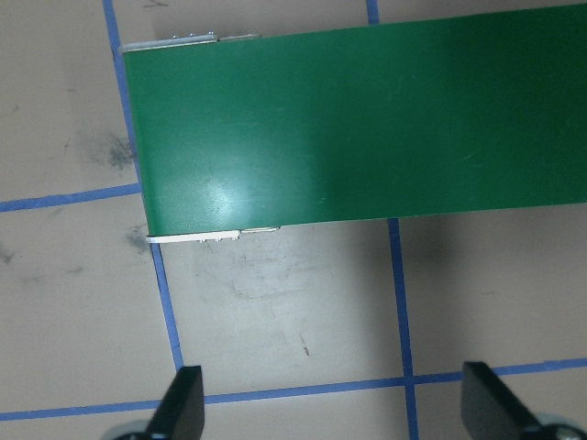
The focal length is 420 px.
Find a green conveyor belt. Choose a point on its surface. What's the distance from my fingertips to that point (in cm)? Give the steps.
Where the fingertips would meet: at (328, 373), depth ≈ 16.0 cm
Green conveyor belt: at (453, 115), depth ≈ 33.6 cm
Forward = object depth − fingertip depth = 33.6 − 16.0 = 17.6 cm
Right of the fingertips ≈ 11.2 cm
Down from the fingertips ≈ -14.1 cm
Straight-line distance = √(forward² + right² + down²) = √(17.6² + 11.2² + (-14.1)²) = 25.2 cm
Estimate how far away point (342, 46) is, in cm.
33.1
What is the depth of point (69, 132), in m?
0.422
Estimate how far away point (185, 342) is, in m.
0.453
